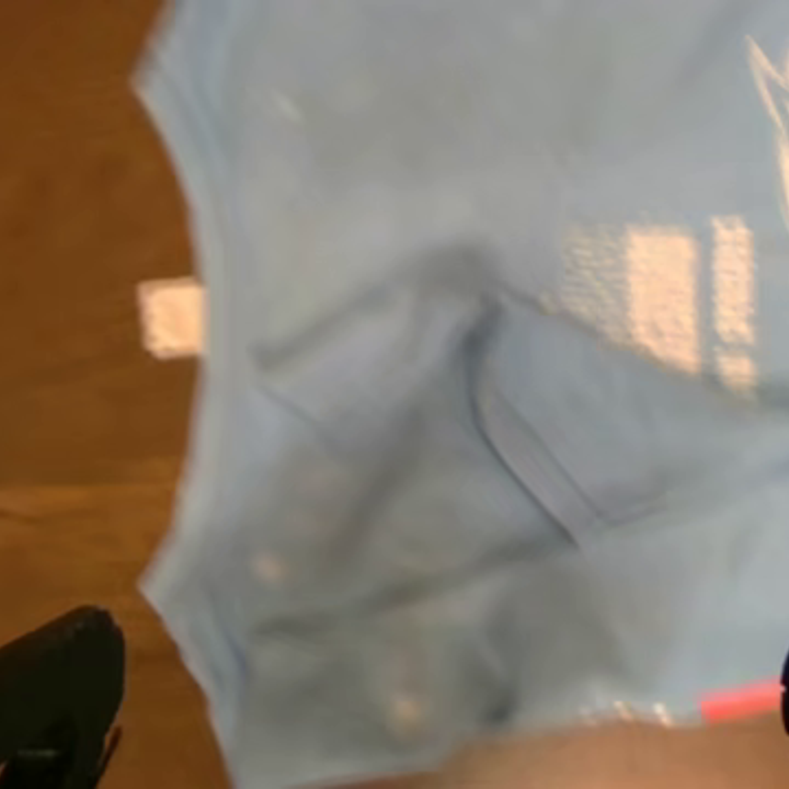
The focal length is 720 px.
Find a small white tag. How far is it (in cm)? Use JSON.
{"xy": [172, 296], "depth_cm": 27.5}
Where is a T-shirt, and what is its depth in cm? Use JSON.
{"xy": [678, 270], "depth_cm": 26.4}
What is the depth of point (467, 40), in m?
0.266
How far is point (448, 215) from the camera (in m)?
0.268
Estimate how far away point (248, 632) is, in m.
0.278
